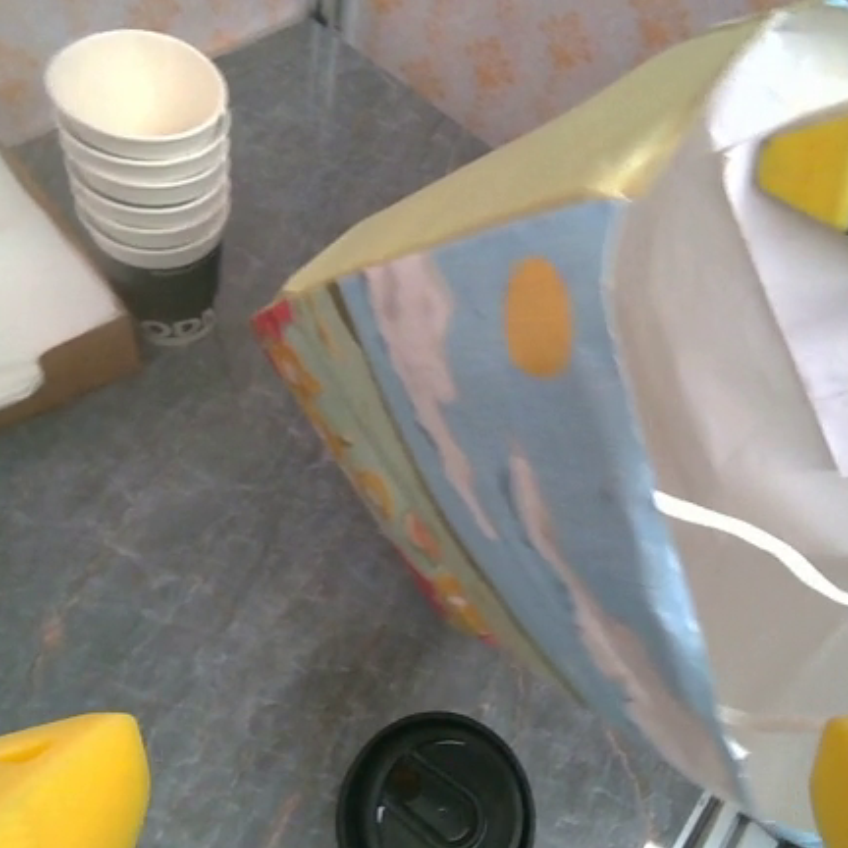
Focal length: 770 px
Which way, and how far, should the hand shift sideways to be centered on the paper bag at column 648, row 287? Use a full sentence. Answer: Laterally, the paper bag at column 648, row 287 lies away from the gripper tips by 6.4 centimeters to the right.
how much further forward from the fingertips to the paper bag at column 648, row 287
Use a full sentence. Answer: The axial distance from the jaws to the paper bag at column 648, row 287 is 22.5 centimeters.
